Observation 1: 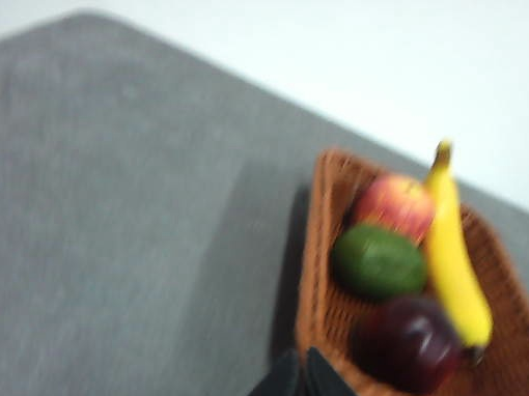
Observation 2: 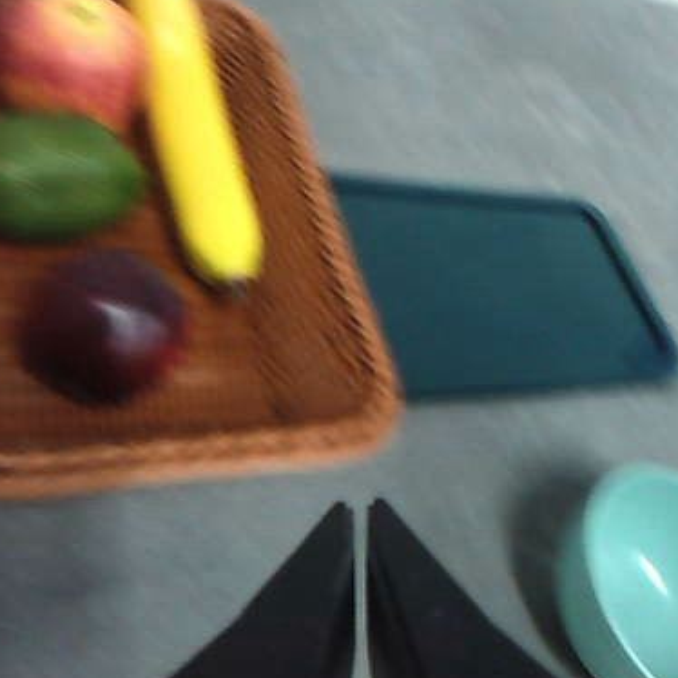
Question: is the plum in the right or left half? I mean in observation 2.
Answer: left

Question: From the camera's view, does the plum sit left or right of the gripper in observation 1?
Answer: right

